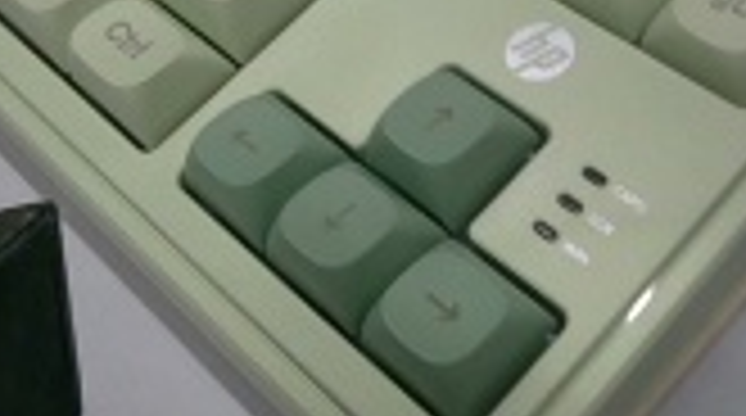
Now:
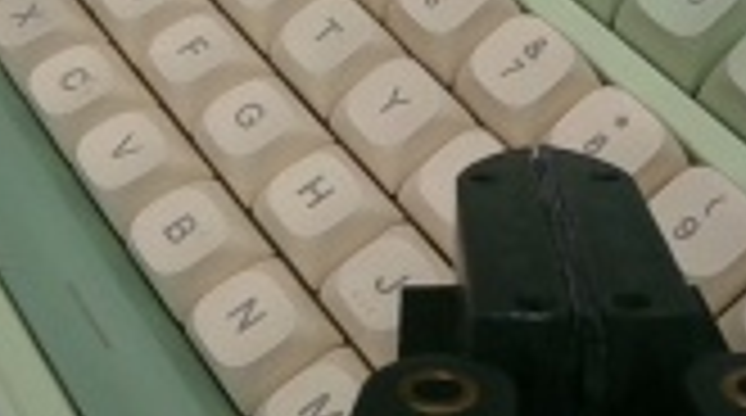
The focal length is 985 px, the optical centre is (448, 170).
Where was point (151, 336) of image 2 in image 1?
out of view
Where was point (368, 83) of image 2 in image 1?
out of view
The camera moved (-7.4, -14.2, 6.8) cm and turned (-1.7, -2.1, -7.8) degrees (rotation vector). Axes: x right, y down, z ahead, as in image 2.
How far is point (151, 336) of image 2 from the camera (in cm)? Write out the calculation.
Match in image 1: out of view, so can't triangulate
Depth by eye: about 14.3 cm
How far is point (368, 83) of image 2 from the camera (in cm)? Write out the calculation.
Match in image 1: out of view, so can't triangulate
Depth by eye: about 15.9 cm
